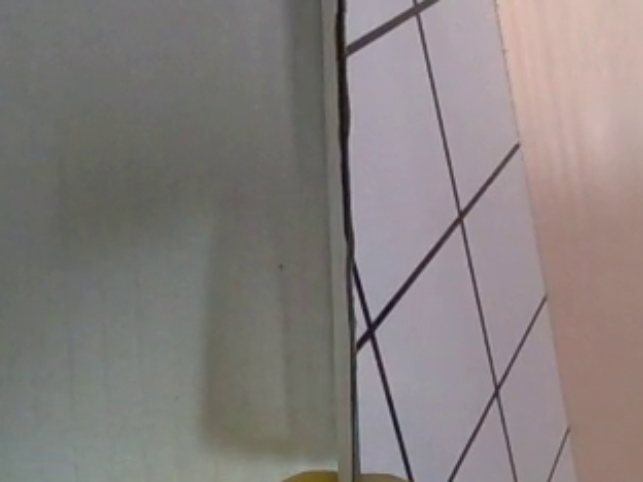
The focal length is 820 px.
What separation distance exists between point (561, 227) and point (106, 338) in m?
0.335

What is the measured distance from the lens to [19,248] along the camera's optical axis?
0.178 meters

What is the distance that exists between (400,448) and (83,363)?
174mm

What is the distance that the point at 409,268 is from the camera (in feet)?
1.115

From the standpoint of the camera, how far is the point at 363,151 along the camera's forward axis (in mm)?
309

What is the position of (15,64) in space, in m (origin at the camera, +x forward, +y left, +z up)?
(0.177, 0.067, 0.038)

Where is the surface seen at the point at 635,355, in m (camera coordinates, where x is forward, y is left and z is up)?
(0.487, -0.188, -0.068)

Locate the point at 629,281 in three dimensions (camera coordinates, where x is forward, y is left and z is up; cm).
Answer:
(46.8, -17.8, -2.3)

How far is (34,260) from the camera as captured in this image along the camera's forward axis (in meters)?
0.181

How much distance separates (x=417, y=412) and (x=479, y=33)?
0.193m

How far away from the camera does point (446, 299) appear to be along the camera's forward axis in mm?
373

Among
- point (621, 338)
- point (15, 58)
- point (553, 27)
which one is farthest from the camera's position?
point (621, 338)

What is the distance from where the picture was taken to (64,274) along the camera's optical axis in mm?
188

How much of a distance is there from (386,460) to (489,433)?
11.1 cm

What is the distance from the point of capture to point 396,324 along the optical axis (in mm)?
330

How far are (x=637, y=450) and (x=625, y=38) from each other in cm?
26.4

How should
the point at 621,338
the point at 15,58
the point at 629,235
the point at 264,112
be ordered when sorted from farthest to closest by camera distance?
the point at 621,338, the point at 629,235, the point at 264,112, the point at 15,58

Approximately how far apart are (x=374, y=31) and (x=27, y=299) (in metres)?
0.187

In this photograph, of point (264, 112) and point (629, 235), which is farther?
point (629, 235)

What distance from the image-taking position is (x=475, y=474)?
39.8 cm

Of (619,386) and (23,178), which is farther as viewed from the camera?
(619,386)

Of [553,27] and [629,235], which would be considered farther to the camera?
[629,235]

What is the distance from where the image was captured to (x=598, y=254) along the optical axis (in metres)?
0.469
